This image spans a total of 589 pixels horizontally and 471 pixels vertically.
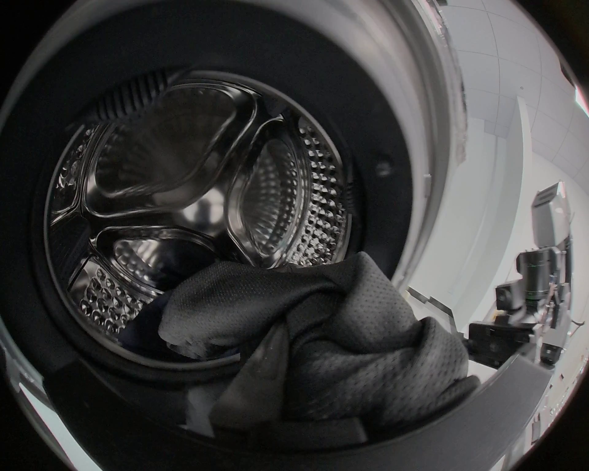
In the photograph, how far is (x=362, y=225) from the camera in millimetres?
166

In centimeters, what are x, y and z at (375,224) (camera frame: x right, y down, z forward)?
(7.9, -1.1, 14.5)

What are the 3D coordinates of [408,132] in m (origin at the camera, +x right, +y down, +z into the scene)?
(0.061, -0.055, 0.064)

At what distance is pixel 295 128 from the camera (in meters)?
0.310

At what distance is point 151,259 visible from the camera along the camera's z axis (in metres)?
0.266

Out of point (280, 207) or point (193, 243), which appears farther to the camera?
point (280, 207)

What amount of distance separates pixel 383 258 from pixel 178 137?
0.366 metres

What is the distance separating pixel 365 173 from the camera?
0.115 m

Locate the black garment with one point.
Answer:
(344,331)

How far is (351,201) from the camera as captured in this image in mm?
151

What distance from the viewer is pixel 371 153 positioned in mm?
92

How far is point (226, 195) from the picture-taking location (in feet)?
0.943

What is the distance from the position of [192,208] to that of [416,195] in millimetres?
326

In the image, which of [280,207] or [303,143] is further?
[280,207]

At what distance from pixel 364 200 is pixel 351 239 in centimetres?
6.6

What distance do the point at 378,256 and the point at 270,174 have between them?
0.300m

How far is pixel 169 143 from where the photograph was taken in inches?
8.34
